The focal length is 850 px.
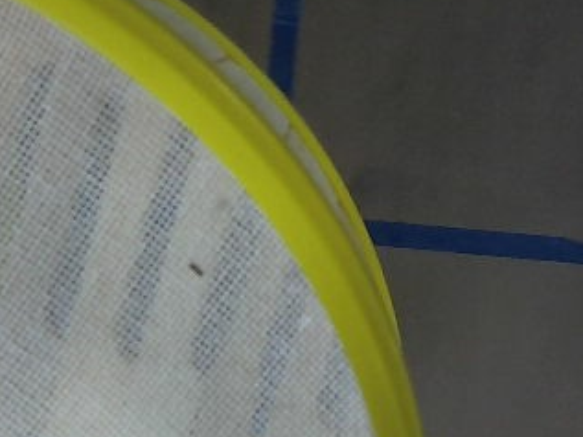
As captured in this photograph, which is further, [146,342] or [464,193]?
[464,193]

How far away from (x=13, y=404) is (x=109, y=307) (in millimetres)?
29

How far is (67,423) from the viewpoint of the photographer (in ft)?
0.570

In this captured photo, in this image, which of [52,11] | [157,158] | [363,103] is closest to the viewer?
[52,11]

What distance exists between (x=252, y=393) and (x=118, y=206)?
44mm

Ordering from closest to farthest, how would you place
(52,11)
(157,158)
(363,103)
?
(52,11), (157,158), (363,103)

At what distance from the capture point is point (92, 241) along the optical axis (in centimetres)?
16.4

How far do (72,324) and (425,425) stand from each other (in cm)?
21.4

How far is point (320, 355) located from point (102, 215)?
0.049 metres

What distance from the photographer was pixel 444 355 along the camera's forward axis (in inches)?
13.38

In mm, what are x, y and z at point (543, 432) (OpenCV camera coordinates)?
(103, 88, 345)

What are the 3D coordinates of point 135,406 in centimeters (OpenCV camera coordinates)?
(-3.1, 3.7, 17.1)

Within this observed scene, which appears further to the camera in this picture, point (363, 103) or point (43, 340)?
point (363, 103)

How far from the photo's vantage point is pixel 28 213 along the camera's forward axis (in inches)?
6.45

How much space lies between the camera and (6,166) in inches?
6.37

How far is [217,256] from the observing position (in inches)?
6.24

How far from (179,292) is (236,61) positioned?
0.047 meters

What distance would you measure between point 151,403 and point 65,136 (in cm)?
5.5

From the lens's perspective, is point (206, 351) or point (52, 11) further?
point (206, 351)

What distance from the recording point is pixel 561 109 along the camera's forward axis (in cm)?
31.3

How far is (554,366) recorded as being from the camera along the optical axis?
1.109 ft

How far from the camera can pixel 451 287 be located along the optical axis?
1.091 feet

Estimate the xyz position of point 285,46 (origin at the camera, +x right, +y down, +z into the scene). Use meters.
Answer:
(-0.002, -0.064, 0.314)
